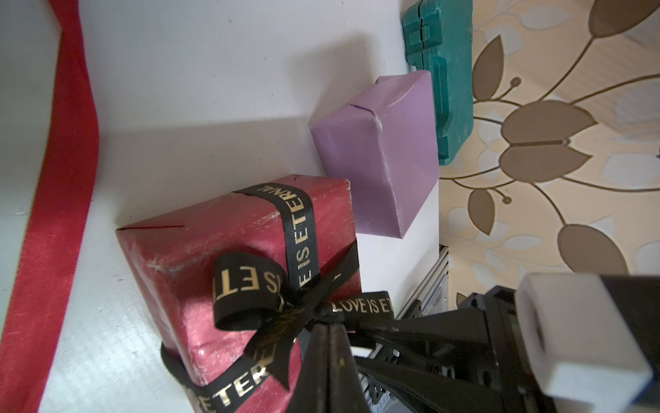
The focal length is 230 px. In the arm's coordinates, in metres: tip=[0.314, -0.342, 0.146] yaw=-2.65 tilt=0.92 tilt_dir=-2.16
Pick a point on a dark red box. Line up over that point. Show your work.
Dark red box: pixel (173, 245)
Going straight down, the gripper lands at: (279, 308)
Offset right in the image ~ -0.038 m
Offset up in the image ~ 0.034 m
Image right, in the arm's axes = (cos(yaw), sin(yaw)) = (cos(-2.65), sin(-2.65)) = (-0.882, -0.472)
Image up, in the arm's axes = (-sin(yaw), cos(yaw)) = (0.472, -0.882)
Move = offset right * image right + offset up * image up = -0.038 * (-0.882, -0.472) + 0.034 * (0.472, -0.882) = (0.050, -0.012) m
New position = tip + move = (0.314, -0.342) + (0.050, -0.012) = (0.364, -0.354) m
Distance to move = sqrt(0.050**2 + (-0.012)**2) = 0.051 m
Lined up already (within 0.02 m)? 0.051 >= 0.02, so no
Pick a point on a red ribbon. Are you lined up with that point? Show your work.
Red ribbon: pixel (63, 197)
Going straight down, the gripper lands at: (279, 308)
Offset right in the image ~ -0.069 m
Offset up in the image ~ 0.054 m
Image right, in the arm's axes = (cos(yaw), sin(yaw)) = (cos(-2.65), sin(-2.65)) = (-0.882, -0.472)
Image up, in the arm's axes = (-sin(yaw), cos(yaw)) = (0.472, -0.882)
Move = offset right * image right + offset up * image up = -0.069 * (-0.882, -0.472) + 0.054 * (0.472, -0.882) = (0.086, -0.015) m
New position = tip + move = (0.314, -0.342) + (0.086, -0.015) = (0.400, -0.357) m
Distance to move = sqrt(0.086**2 + (-0.015)**2) = 0.087 m
Lined up (within 0.02 m)? 0.087 >= 0.02, so no
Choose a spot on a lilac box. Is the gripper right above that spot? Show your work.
Lilac box: pixel (374, 141)
Going straight down, the gripper lands at: (279, 308)
Offset right in the image ~ 0.113 m
Offset up in the image ~ 0.094 m
Image right, in the arm's axes = (cos(yaw), sin(yaw)) = (cos(-2.65), sin(-2.65)) = (-0.882, -0.472)
Image up, in the arm's axes = (-sin(yaw), cos(yaw)) = (0.472, -0.882)
Move = offset right * image right + offset up * image up = 0.113 * (-0.882, -0.472) + 0.094 * (0.472, -0.882) = (-0.055, -0.136) m
New position = tip + move = (0.314, -0.342) + (-0.055, -0.136) = (0.259, -0.478) m
Distance to move = sqrt((-0.055)**2 + (-0.136)**2) = 0.147 m
Lined up (within 0.02 m)? 0.147 >= 0.02, so no
